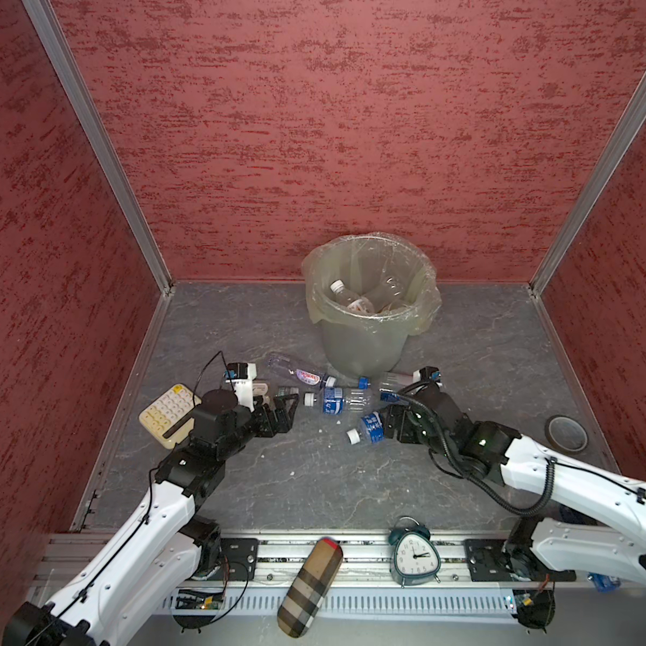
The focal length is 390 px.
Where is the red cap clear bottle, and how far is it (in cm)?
(389, 293), 96.5 cm
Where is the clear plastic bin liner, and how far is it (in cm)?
(369, 274), 101.4 cm
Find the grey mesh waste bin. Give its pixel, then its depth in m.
(368, 294), 1.030 m
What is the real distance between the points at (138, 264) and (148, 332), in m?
0.207
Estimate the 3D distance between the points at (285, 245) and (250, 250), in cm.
11.0
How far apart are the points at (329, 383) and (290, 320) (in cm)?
26.9
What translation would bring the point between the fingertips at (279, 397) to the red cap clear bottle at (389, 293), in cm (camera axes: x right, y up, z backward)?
25.1, 23.0, -14.6
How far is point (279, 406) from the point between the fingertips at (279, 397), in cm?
9.6
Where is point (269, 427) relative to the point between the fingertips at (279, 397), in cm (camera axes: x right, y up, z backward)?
-0.3, -3.5, 10.4
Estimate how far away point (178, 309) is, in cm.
117.7
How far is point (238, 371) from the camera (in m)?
0.713
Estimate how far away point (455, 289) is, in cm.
123.3
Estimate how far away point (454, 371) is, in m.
1.044
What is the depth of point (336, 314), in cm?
80.0
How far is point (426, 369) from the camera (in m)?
0.747
